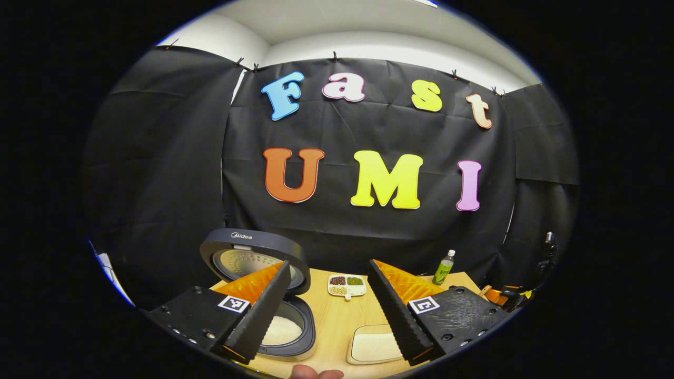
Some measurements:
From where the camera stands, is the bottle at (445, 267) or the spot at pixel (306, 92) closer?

The bottle at (445, 267)

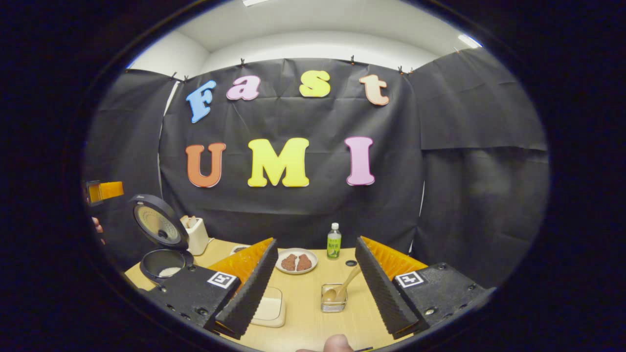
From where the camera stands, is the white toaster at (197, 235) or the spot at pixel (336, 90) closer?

The white toaster at (197, 235)

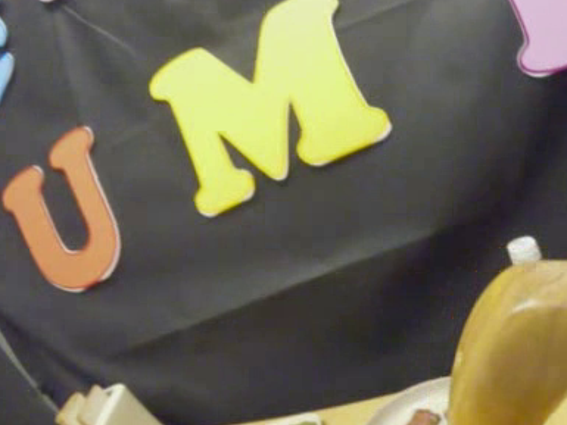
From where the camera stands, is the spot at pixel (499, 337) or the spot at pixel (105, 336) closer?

The spot at pixel (499, 337)

